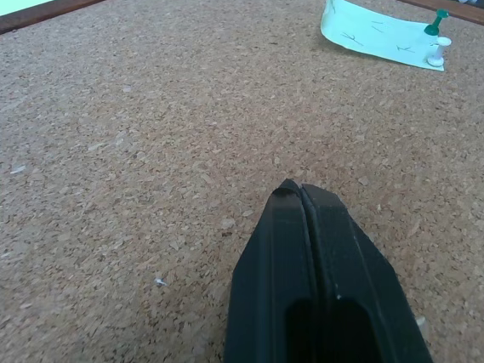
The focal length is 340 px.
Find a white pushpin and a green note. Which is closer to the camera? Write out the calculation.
White pushpin: pixel (437, 51), depth ≈ 17.0 cm
Green note: pixel (379, 26), depth ≈ 19.3 cm
Compare the depths: 17.0 < 19.3
Answer: white pushpin
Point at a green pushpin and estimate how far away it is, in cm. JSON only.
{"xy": [437, 19], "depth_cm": 18.3}
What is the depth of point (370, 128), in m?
0.134
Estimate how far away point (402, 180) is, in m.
0.116
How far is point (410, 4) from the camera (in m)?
0.217
